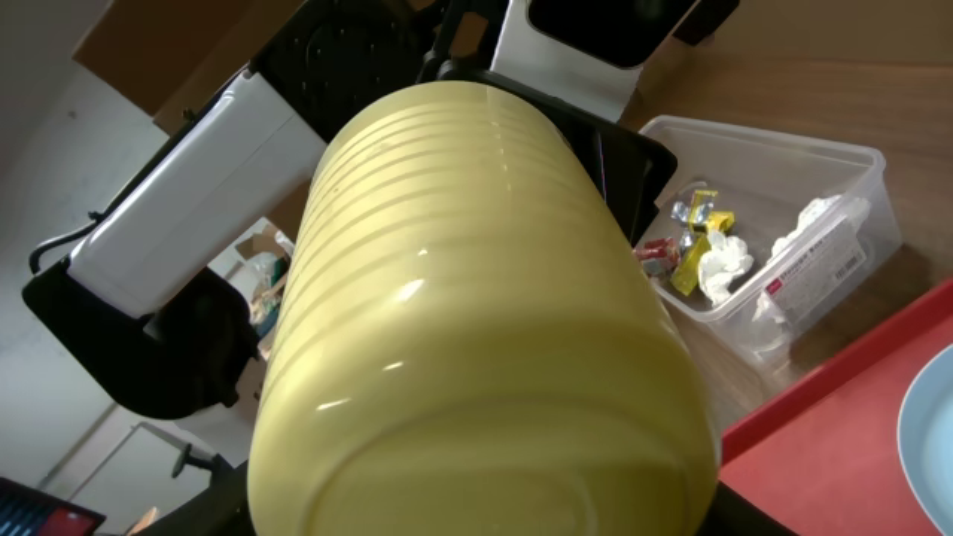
### How far should you strafe to line up with the red tray at [812, 459] in metres? Leave out the unit. Count left as positive.
-0.247

### Looking at this frame, should the TCP go left to align with the glossy round plate at [925, 426]?
no

